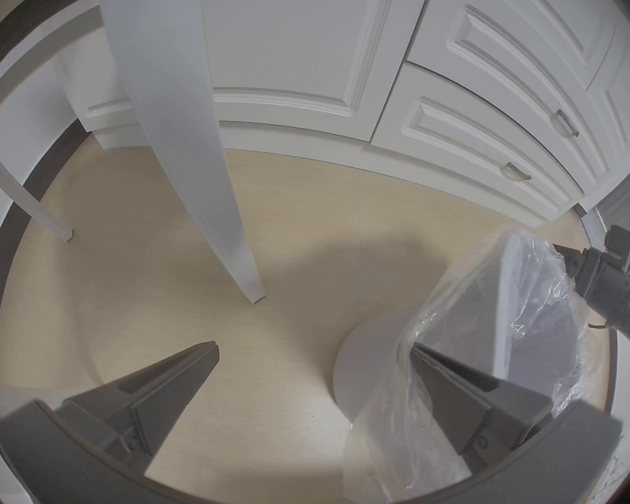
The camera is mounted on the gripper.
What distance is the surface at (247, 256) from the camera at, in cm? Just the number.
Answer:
15.7
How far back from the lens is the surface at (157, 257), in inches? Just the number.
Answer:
11.5
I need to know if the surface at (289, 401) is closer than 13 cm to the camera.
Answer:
no
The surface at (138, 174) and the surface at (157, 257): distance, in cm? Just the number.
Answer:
26.0
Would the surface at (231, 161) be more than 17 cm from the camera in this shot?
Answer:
yes
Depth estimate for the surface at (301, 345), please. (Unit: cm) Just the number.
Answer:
28.1
